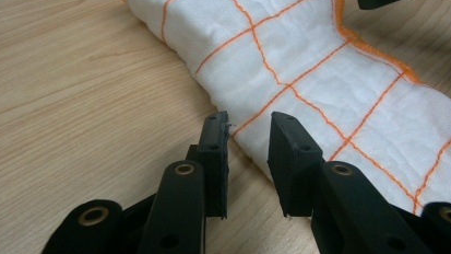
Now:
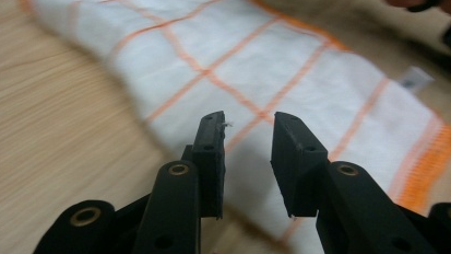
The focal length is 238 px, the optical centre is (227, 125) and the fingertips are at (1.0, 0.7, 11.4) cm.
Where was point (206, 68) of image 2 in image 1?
[290, 82]
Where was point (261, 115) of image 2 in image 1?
[347, 140]
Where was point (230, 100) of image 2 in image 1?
[316, 119]
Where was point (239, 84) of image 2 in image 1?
[323, 104]
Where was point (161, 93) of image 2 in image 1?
[248, 105]
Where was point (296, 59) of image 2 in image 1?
[374, 88]
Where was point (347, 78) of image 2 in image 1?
[426, 113]
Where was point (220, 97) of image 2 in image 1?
[304, 114]
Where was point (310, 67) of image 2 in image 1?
[387, 97]
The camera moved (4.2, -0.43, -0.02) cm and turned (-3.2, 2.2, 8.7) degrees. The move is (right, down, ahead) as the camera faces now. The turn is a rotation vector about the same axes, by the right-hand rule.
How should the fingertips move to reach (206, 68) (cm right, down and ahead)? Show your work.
In image 1: (290, 82)
Lens distortion: small
Without the rotation = (290, 82) rotated by (3.2, -2.2, -8.7) degrees = (273, 60)
Parallax in x = 273 - 206 = 67 px
Pixels from centre = 273 - 227 = 46 px
Depth = (focal length * move right - pixels from centre * move ahead) / parallax = (238 * 4.2 - 46 * (-0.02)) / 67 = (999.6 - (-0.92)) / 67 = 1000.52 / 67 = 14.9 cm
Right of the camera = (x - centre x) * depth / focal length = (206 - 227) * 14.9 / 238 = -1.3 cm
Down from the camera = (y - centre y) * depth / focal length = (68 - 125) * 14.9 / 238 = -3.6 cm
From the fingertips = (right, down, depth) - fingertips = (-1.3, -3.6, 14.9) - (1.0, 0.7, 11.4) = (-2.3, -4.3, 3.5) cm
Is that point where the fingertips would close? no
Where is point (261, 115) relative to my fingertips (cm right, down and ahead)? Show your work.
In image 1: (347, 140)
Lens distortion: small
Without the rotation = (347, 140) rotated by (3.2, -2.2, -8.7) degrees = (336, 109)
Parallax in x = 336 - 261 = 75 px
Pixels from centre = 336 - 227 = 109 px
Depth = (focal length * move right - pixels from centre * move ahead) / parallax = (238 * 4.2 - 109 * (-0.02)) / 75 = (999.6 - (-2.18)) / 75 = 1001.78 / 75 = 13.4 cm
Right of the camera = (x - centre x) * depth / focal length = (261 - 227) * 13.4 / 238 = 1.9 cm
Down from the camera = (y - centre y) * depth / focal length = (115 - 125) * 13.4 / 238 = -0.6 cm
From the fingertips = (right, down, depth) - fingertips = (1.9, -0.6, 13.4) - (1.0, 0.7, 11.4) = (0.9, -1.3, 2.0) cm
Is that point where the fingertips would close? no
